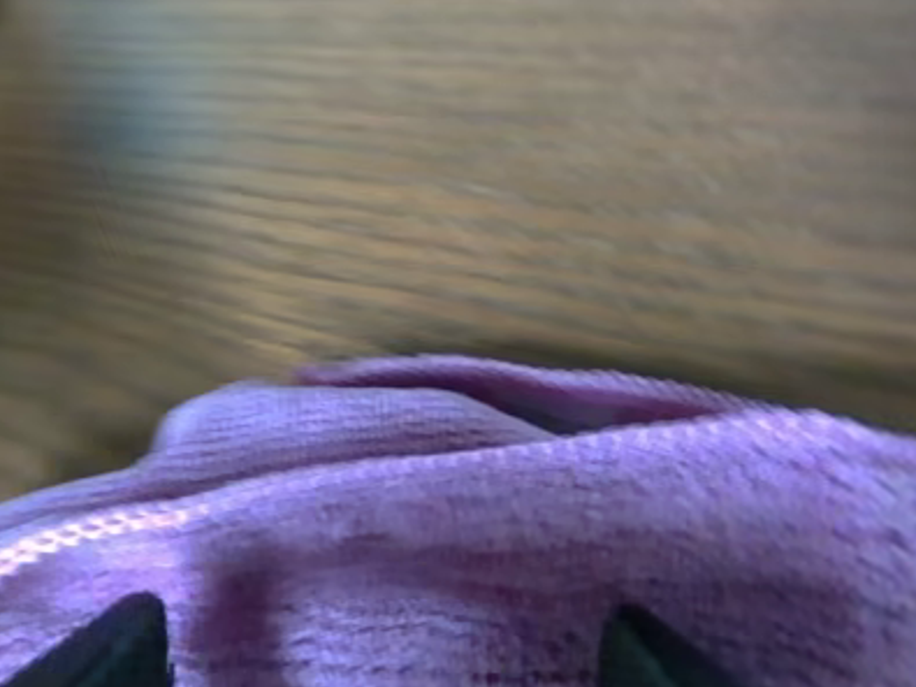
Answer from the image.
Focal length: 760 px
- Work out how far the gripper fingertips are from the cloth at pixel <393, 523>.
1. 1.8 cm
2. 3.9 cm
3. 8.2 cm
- 1
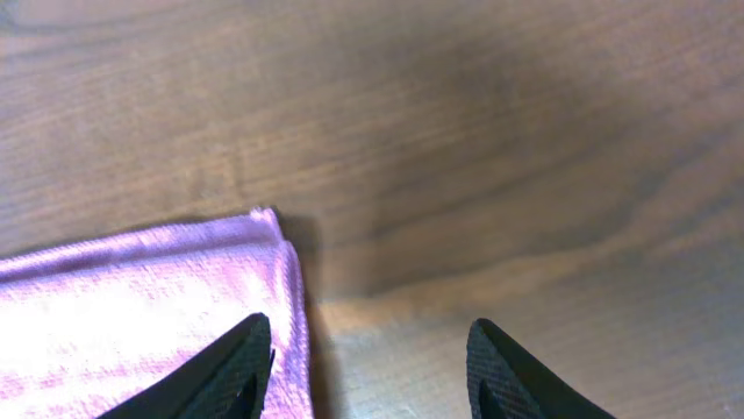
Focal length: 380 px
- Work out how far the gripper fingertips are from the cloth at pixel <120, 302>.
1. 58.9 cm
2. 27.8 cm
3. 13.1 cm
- 3
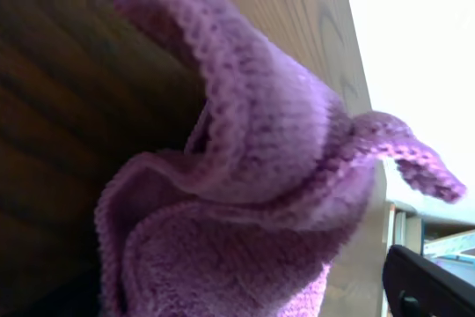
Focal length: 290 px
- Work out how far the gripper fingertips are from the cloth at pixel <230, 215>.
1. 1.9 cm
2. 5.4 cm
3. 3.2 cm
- 3
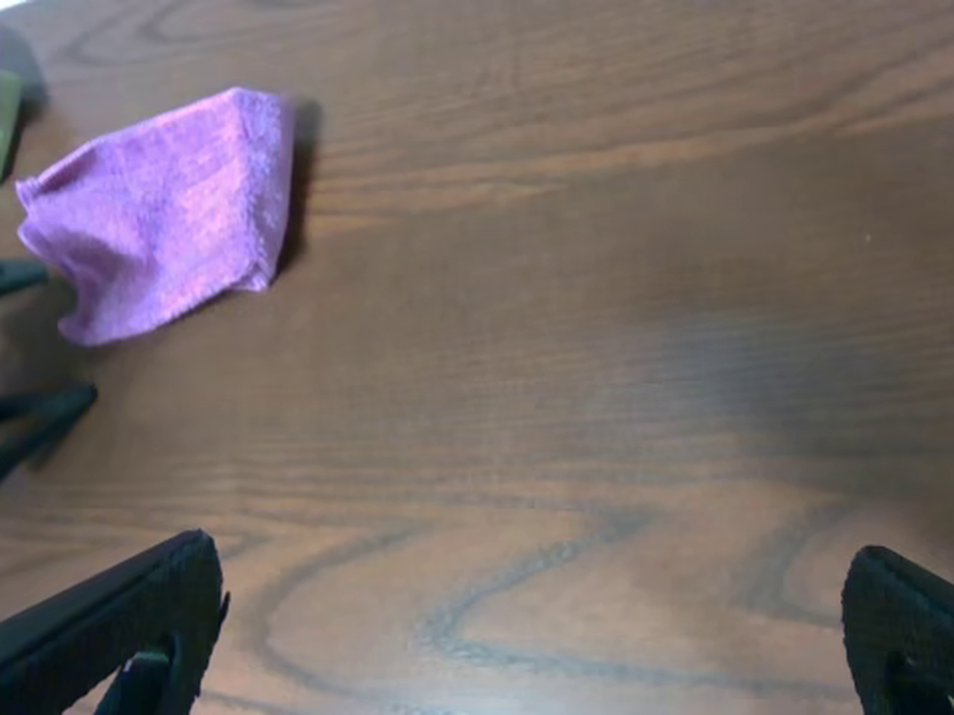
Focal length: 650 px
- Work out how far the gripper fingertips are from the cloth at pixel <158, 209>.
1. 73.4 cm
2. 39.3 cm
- 2
